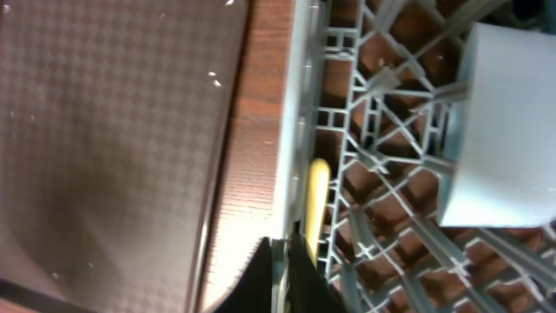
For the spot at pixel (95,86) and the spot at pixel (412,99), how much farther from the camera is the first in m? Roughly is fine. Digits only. 0.06
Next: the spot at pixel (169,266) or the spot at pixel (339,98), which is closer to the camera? spot at pixel (339,98)
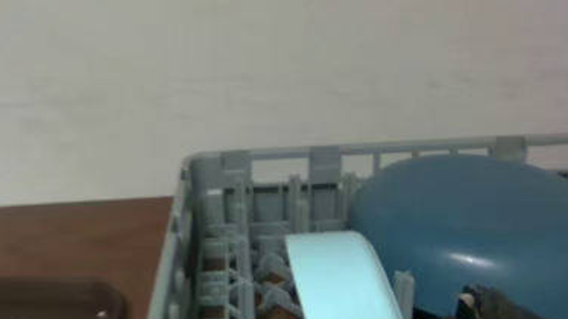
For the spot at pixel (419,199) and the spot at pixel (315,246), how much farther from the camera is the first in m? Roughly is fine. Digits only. 0.10
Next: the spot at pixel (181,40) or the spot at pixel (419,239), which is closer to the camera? spot at pixel (419,239)
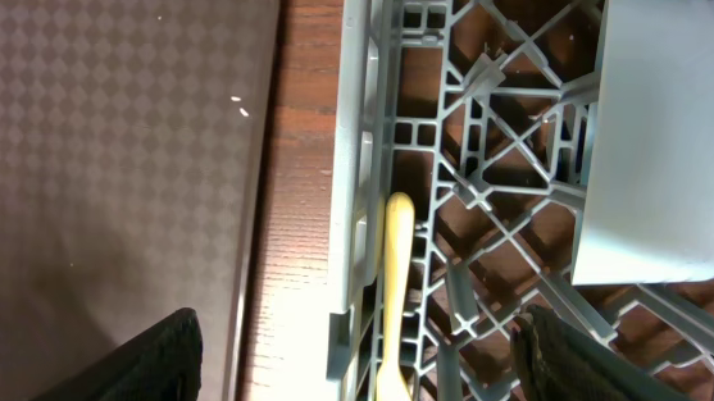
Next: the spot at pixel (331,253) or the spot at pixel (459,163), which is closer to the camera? spot at pixel (331,253)
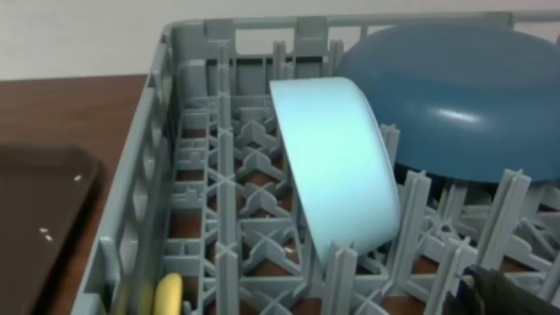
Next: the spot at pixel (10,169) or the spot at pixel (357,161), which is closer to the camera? spot at pixel (357,161)
